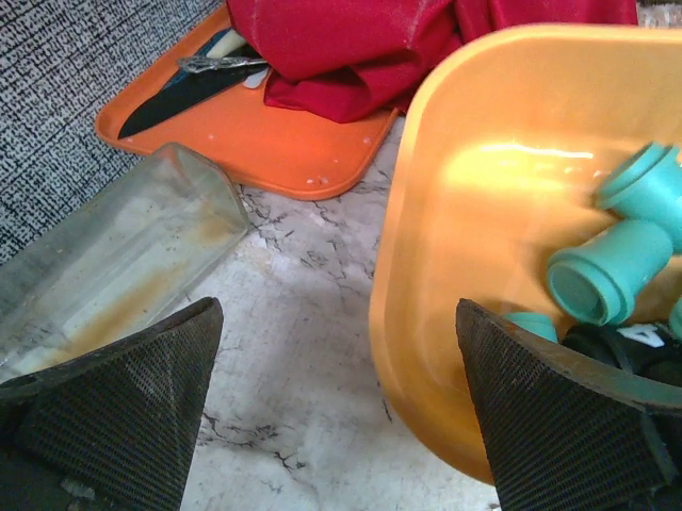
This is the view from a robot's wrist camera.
| the red cloth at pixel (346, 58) left-right relation to gripper | right |
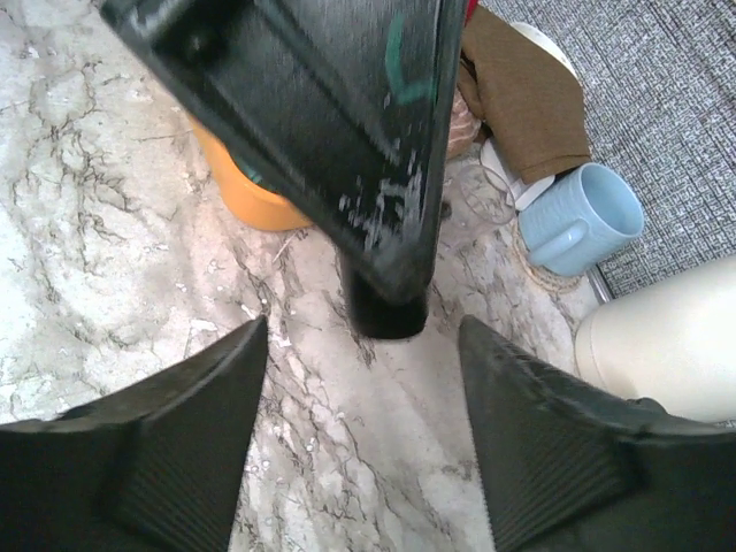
| the blue mug left-right relation to gripper | right |
